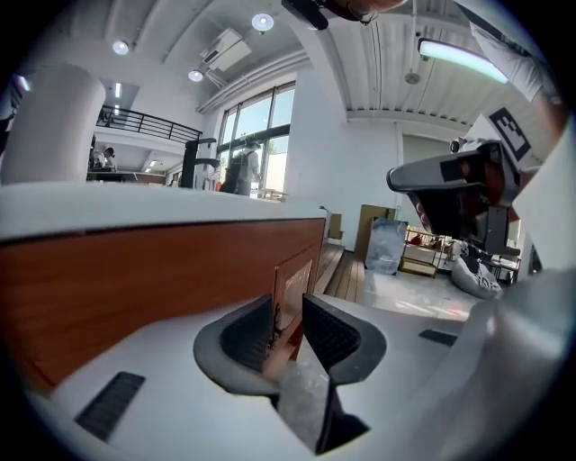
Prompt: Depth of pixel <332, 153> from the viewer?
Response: Roughly 2.67 m.

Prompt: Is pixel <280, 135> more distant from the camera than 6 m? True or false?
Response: false

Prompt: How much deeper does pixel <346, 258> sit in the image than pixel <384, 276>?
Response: It's 0.41 m farther away.

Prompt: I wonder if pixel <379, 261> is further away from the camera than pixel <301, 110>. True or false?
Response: false

